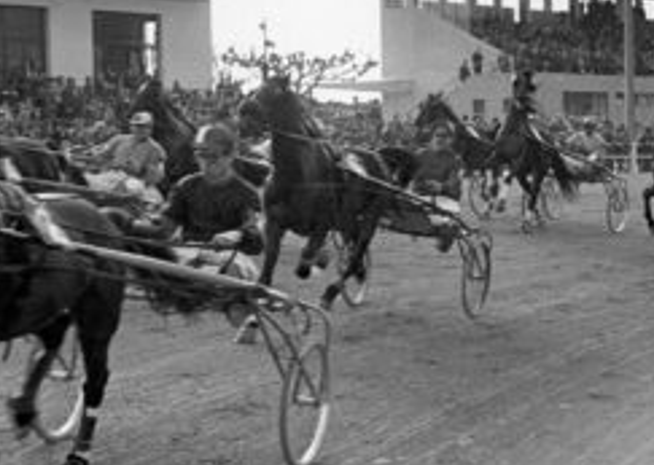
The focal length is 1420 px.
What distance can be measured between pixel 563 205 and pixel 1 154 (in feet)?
62.8

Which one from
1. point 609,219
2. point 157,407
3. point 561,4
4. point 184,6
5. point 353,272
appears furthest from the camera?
point 561,4

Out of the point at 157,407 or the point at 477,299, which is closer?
the point at 157,407

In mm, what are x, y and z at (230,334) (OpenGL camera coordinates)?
(-757, -804, -11228)

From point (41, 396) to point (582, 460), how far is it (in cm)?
330

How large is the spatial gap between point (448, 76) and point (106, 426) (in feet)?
144

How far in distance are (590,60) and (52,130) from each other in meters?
29.2

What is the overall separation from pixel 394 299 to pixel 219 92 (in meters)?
21.2

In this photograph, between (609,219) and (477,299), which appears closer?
(477,299)

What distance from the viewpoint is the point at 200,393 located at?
9.01m

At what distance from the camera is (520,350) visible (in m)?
11.0

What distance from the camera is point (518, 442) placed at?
26.7 ft

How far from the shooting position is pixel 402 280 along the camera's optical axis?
49.3ft

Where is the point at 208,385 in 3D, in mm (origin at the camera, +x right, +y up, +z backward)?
(-764, -995, -9270)

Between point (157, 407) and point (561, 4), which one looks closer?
point (157, 407)

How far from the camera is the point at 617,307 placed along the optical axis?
44.3 ft

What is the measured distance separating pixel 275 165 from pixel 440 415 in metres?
3.59

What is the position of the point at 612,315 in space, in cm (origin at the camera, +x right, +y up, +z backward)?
(264, -77, -1299)

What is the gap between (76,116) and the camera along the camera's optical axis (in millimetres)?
30165

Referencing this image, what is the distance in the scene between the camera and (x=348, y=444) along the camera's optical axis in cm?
794

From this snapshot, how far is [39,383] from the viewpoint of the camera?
713 centimetres

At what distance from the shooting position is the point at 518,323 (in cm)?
1238

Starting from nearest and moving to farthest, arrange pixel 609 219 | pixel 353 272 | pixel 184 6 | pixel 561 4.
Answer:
pixel 353 272 < pixel 609 219 < pixel 184 6 < pixel 561 4
